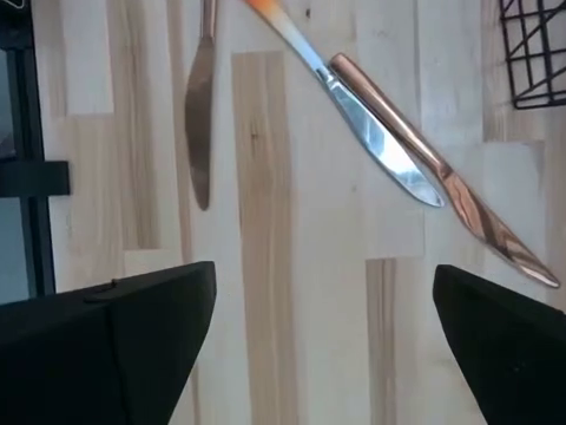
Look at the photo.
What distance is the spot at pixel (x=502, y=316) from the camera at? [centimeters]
7.7cm
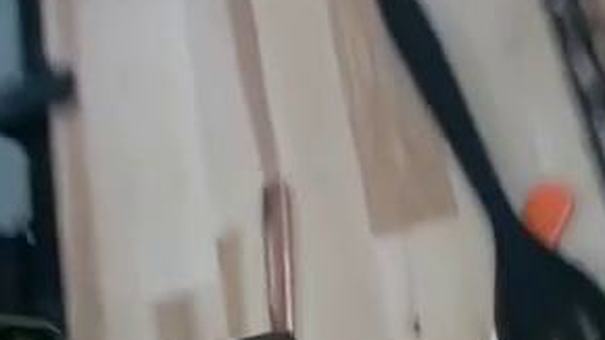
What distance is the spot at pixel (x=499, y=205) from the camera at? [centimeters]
31.9cm
